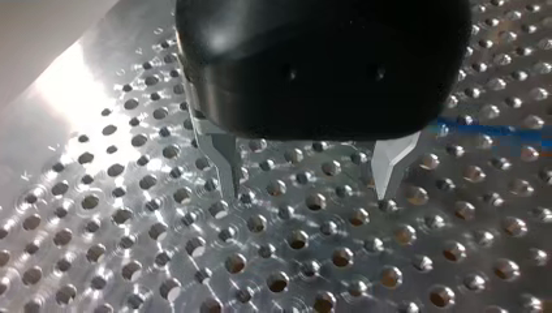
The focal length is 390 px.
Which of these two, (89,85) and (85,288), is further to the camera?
(89,85)

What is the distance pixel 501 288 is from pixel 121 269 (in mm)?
155

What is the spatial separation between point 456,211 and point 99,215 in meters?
0.162

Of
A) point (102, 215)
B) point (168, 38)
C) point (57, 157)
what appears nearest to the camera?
point (102, 215)

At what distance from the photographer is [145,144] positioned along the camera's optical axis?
209 mm

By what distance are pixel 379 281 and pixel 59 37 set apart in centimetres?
25.7

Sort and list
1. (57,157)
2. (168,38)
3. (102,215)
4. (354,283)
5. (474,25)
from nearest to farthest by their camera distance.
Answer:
(354,283) → (102,215) → (57,157) → (474,25) → (168,38)

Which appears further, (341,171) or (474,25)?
(474,25)

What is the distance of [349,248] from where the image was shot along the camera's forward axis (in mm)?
167

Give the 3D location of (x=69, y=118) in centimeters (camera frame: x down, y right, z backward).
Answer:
(-2.9, -11.9, -22.4)

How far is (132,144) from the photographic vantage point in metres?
0.210

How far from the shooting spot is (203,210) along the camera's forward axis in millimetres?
184

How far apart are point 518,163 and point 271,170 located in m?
0.114

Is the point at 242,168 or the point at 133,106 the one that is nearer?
the point at 242,168

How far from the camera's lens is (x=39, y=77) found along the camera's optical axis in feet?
0.806

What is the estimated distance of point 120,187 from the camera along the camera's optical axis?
7.69 inches

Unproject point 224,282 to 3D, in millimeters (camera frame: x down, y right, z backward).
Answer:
(47, -23, -165)

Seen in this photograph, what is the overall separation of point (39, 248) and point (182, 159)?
7.6 cm

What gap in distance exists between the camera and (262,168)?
7.61 inches

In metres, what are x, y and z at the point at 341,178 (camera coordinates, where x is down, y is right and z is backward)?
(0.004, 0.029, -0.186)

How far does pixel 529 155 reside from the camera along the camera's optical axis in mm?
183

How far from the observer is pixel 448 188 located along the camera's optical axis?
0.584 ft

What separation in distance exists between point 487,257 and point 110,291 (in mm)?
156
